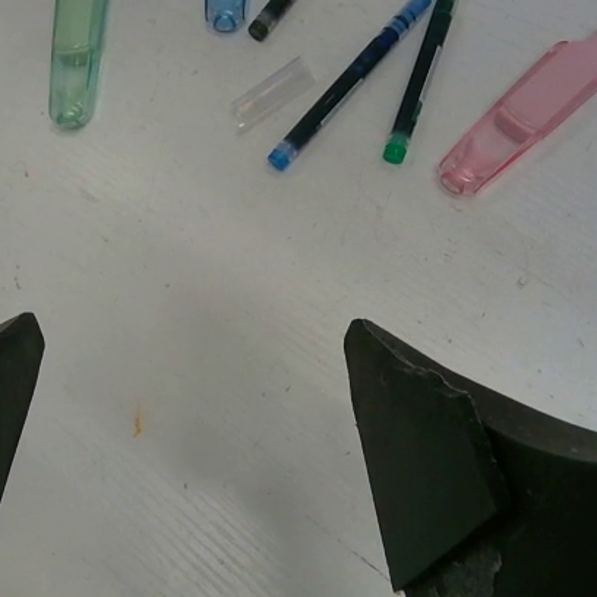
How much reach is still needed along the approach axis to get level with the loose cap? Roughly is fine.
About 15 cm.
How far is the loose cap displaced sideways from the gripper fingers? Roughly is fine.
Right by 3 cm.
